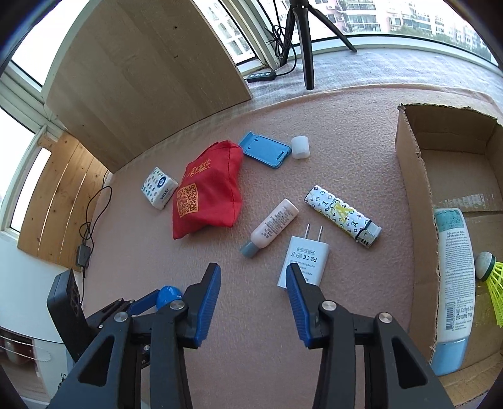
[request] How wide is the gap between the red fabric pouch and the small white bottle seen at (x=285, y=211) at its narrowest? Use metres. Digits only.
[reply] 0.027
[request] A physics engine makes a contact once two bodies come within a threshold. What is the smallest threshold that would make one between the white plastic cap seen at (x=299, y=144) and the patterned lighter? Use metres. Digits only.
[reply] 0.048
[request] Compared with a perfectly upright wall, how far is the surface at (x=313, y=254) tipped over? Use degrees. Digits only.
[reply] 88
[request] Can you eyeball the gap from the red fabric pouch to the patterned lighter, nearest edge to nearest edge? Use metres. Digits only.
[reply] 0.074
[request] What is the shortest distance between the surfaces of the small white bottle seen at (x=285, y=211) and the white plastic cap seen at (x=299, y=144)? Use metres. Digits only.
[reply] 0.062
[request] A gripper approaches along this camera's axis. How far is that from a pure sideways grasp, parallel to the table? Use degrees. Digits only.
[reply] 53
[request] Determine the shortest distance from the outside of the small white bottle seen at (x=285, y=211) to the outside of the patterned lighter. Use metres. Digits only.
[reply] 0.012
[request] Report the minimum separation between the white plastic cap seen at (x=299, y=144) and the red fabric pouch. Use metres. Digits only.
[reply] 0.060
